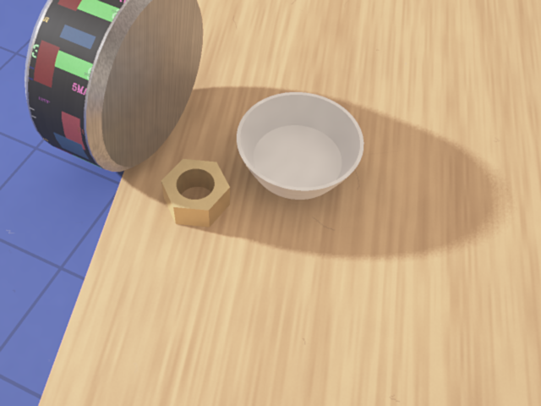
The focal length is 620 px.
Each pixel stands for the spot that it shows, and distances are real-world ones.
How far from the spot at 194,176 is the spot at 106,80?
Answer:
Approximately 7cm.
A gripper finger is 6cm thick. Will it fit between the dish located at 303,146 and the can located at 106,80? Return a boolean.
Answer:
False
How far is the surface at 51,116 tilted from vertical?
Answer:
Approximately 10 deg.
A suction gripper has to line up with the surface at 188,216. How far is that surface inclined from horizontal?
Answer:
Approximately 90 deg.
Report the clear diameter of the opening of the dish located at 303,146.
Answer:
Approximately 5cm.
